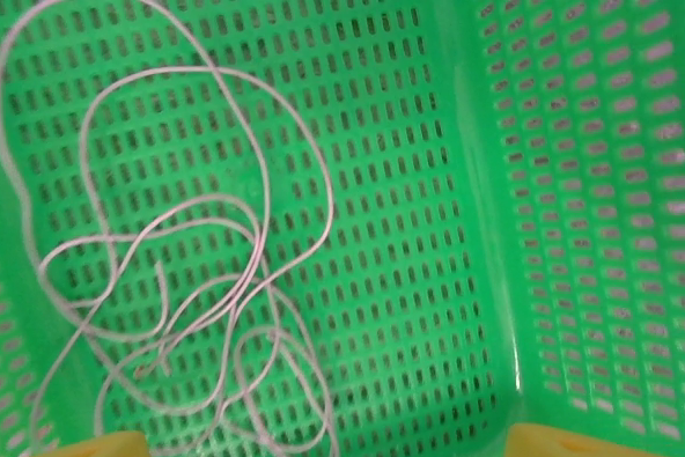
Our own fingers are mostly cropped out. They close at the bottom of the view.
How far ahead, along the approach direction, is the green basket at (471, 230) from the gripper fingers?

12.0 centimeters

need to line the fingers up with the green basket at (471, 230), which way, left or right?

Right

How much do I need to move up or down, in my own frame, to center the gripper on the green basket at (471, 230)?

Up by 0.6 centimeters

